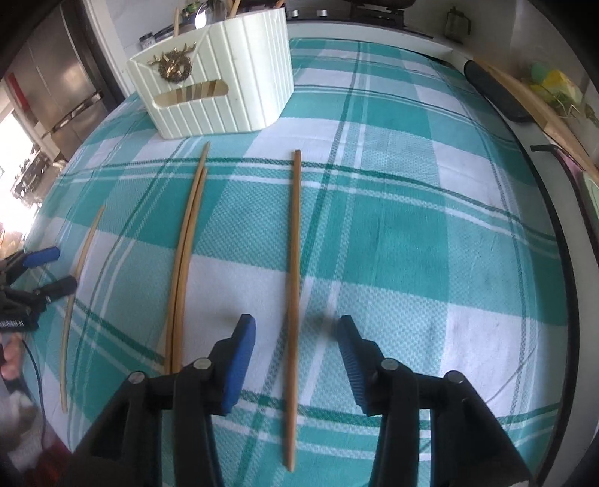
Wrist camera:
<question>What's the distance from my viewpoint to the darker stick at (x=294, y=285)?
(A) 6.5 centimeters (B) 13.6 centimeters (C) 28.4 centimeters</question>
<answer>B</answer>
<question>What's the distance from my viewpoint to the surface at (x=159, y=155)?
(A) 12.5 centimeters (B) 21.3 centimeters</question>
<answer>B</answer>
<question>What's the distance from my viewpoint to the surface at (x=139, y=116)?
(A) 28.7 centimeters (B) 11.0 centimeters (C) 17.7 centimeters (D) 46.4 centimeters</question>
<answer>A</answer>
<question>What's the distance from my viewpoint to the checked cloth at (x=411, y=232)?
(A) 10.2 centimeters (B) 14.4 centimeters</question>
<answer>B</answer>
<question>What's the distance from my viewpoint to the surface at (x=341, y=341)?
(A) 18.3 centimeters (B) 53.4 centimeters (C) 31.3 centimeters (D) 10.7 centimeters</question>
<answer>D</answer>
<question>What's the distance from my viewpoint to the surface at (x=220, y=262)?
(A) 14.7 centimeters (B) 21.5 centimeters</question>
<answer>A</answer>
